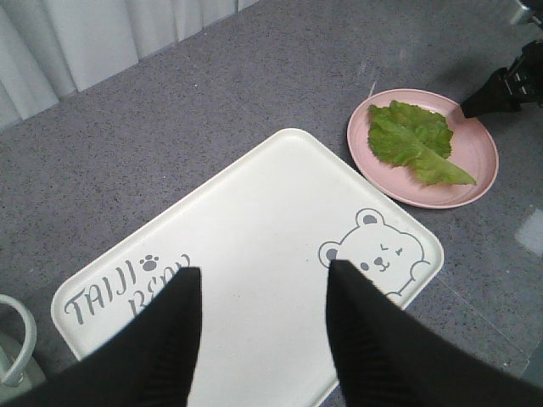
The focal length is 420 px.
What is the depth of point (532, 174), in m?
0.574
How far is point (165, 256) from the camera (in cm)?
47.8
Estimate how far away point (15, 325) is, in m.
0.435
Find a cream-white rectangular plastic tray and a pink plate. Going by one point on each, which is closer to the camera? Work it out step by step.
Cream-white rectangular plastic tray: at (263, 228), depth: about 50.3 cm
Pink plate: at (473, 154), depth: about 57.4 cm
Comparison: 50.3 < 57.4
Answer: cream-white rectangular plastic tray
